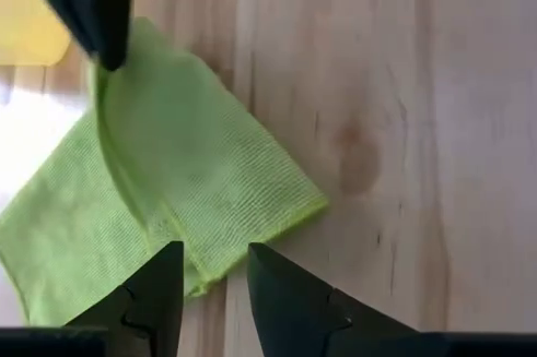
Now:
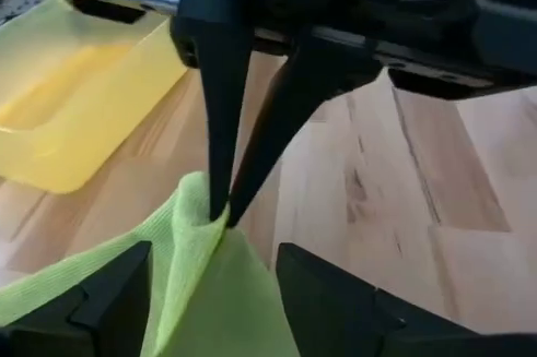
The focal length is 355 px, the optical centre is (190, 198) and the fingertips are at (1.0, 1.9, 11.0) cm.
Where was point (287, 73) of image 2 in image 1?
out of view
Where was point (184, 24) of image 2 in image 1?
out of view
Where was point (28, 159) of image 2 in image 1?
[8, 49]
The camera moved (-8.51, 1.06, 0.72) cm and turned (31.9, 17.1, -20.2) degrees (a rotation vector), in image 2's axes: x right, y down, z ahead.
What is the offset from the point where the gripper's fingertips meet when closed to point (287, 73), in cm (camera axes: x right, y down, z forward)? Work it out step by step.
In image 1: out of view, so can't triangulate
Depth ≈ 12.1 cm
Right of the camera = (x - centre x) × depth / focal length = (287 - 190) × 12.1 / 355 = 3.3 cm
Down from the camera = (y - centre y) × depth / focal length = (73 - 198) × 12.1 / 355 = -4.3 cm
From the fingertips = (right, down, depth) - fingertips = (3.3, -4.3, 12.1) - (1.0, 1.9, 11.0) = (2.3, -6.2, 1.1) cm
Would the fingertips close on that exact spot? no
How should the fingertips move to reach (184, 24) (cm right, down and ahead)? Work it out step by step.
In image 1: out of view, so can't triangulate
Depth ≈ 12.2 cm
Right of the camera = (x - centre x) × depth / focal length = (184 - 190) × 12.2 / 355 = -0.2 cm
Down from the camera = (y - centre y) × depth / focal length = (24 - 198) × 12.2 / 355 = -6.0 cm
From the fingertips = (right, down, depth) - fingertips = (-0.2, -6.0, 12.2) - (1.0, 1.9, 11.0) = (-1.2, -7.9, 1.2) cm
Would the fingertips close on that exact spot? no
